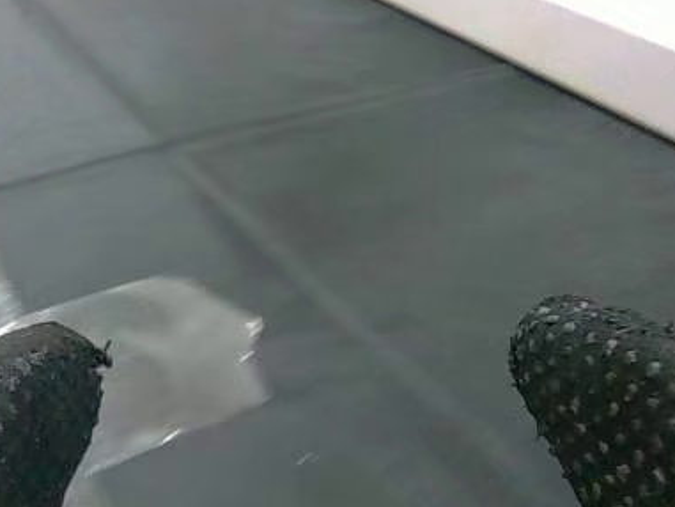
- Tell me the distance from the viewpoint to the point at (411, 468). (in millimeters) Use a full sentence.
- The camera sees the point at (411, 468) at a depth of 166 millimeters.
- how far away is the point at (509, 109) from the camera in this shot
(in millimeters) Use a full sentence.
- The point at (509, 109) sits 318 millimeters from the camera.
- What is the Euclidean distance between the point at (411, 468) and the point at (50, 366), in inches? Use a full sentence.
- From the point at (411, 468) to the point at (50, 366) it is 4.1 inches.
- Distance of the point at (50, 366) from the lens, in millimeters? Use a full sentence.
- The point at (50, 366) has a depth from the camera of 81 millimeters.
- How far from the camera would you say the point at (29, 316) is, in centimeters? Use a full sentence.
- From the viewpoint of this photo, the point at (29, 316) is 18.8 centimeters away.
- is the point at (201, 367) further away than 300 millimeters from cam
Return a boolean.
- false
